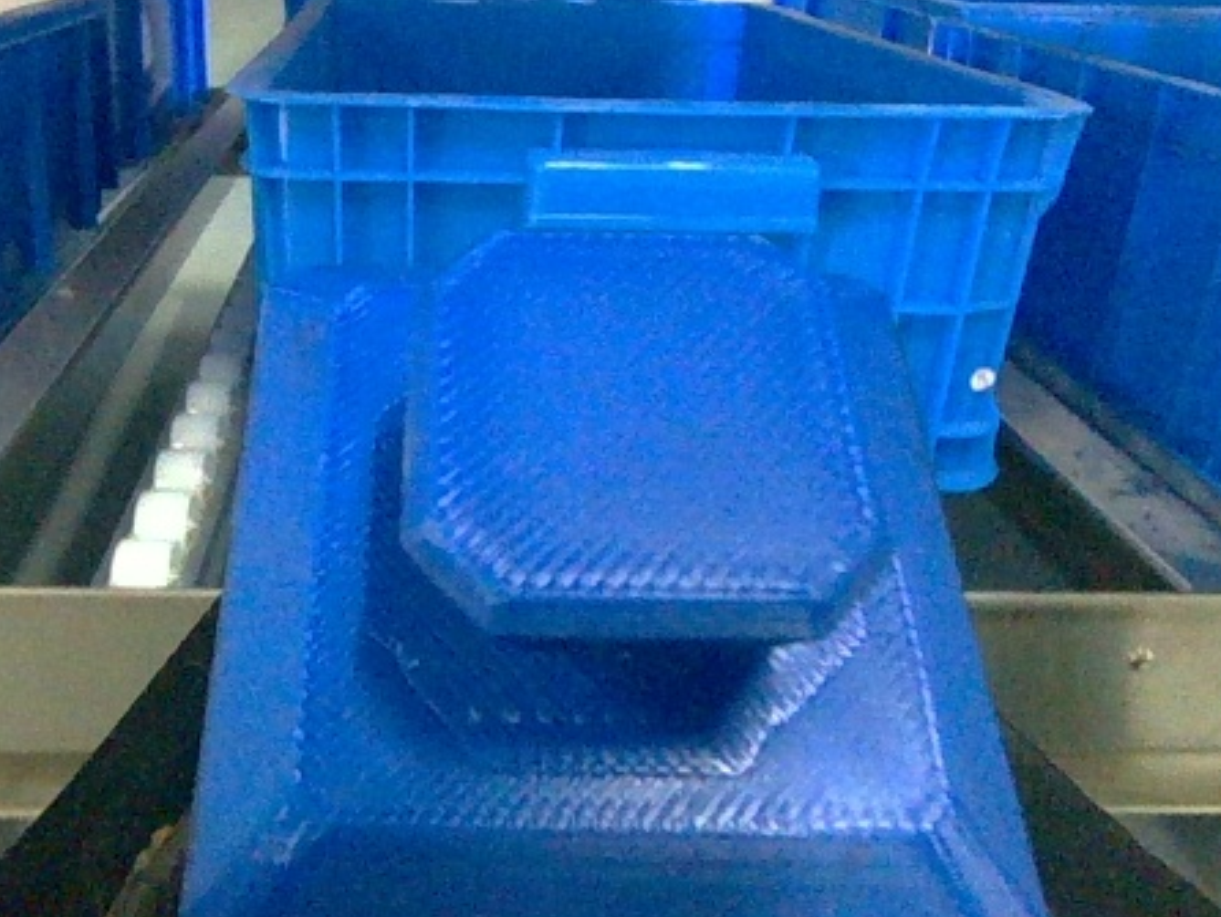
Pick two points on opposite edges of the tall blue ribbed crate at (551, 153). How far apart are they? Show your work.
Actual size: about 32.5 cm
Edges: (252, 62), (1017, 295)
Apparent size = sqrt((1017 - 252)^2 + (295 - 62)^2) = 800 px
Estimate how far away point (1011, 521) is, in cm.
48.5
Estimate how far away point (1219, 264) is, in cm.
47.2
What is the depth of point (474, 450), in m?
0.061
